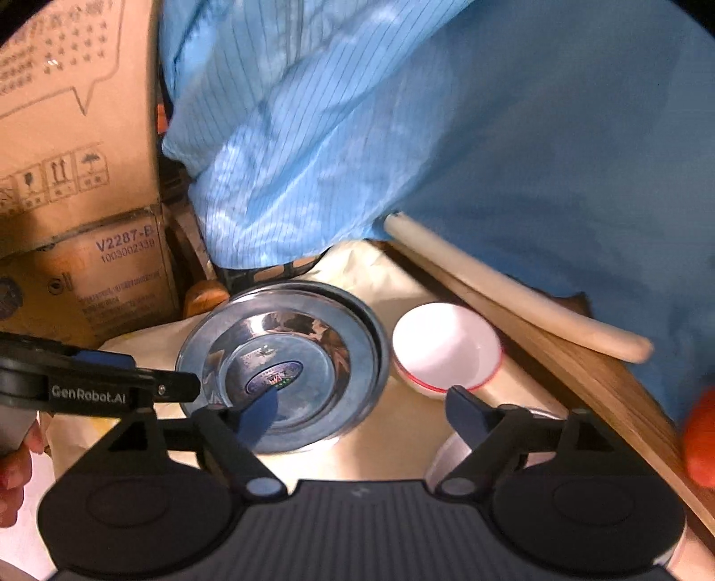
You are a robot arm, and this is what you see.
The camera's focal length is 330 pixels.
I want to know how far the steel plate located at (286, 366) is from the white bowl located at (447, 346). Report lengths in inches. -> 5 inches
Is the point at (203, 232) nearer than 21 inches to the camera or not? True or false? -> true
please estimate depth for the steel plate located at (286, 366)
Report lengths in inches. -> 11 inches
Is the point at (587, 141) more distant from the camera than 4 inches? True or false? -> true
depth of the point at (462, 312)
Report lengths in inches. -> 11 inches
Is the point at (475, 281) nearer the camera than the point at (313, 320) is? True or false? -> true
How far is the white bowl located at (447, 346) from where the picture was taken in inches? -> 11 inches
